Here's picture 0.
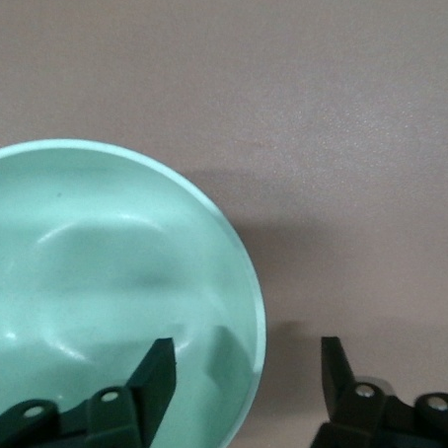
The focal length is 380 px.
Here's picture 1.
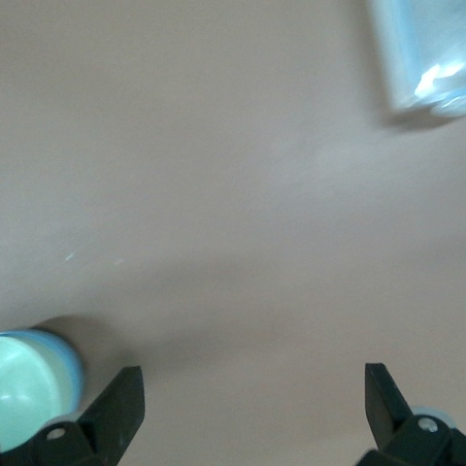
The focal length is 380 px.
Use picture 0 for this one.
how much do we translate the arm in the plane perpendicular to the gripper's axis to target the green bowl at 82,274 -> Left: 76 mm, up: 31 mm.
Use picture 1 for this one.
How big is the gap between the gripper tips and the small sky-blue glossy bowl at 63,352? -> 353 mm.
